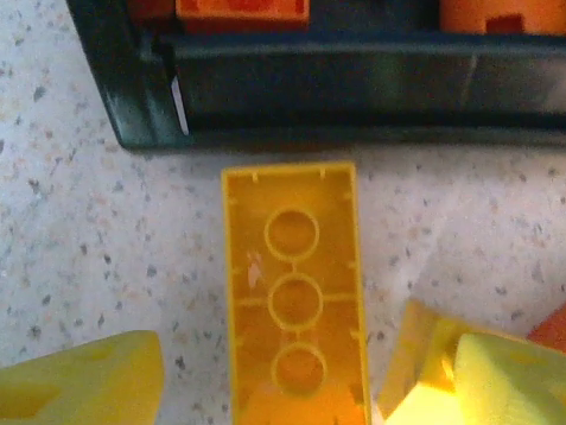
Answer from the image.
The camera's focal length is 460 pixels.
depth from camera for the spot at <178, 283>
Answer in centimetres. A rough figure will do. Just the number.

13

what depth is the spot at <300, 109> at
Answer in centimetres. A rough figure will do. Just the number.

10

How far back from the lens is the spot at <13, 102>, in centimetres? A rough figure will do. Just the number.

13

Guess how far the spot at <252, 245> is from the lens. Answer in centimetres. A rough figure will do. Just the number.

11

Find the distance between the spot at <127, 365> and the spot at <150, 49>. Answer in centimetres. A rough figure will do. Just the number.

6

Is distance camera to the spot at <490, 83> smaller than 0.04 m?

No.

